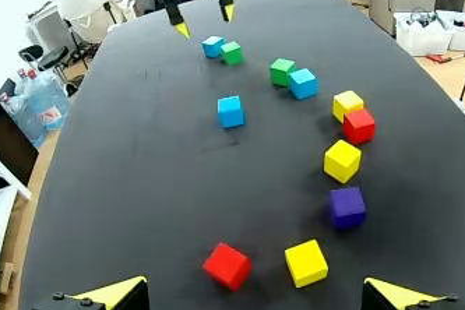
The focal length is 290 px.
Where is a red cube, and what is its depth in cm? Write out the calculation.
Position in the image: (226, 266)
Edge pixels: (217, 281), (238, 251)
Apparent size = sqrt((238 - 217)^2 + (281 - 251)^2) = 37 px
True size: about 3.3 cm
Distance = focal length * true size / apparent size = 290 * 3.3 / 37 = 25.9 cm
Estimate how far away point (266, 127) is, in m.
0.395
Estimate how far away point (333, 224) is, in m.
0.294
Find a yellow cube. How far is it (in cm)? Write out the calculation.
Position in the image: (306, 263)
Edge pixels: (289, 270), (323, 257)
Apparent size = sqrt((323 - 289)^2 + (270 - 257)^2) = 36 px
True size: about 3.2 cm
Distance = focal length * true size / apparent size = 290 * 3.2 / 36 = 25.8 cm
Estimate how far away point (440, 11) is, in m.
1.672
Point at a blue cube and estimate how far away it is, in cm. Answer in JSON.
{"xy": [229, 105], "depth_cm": 39.0}
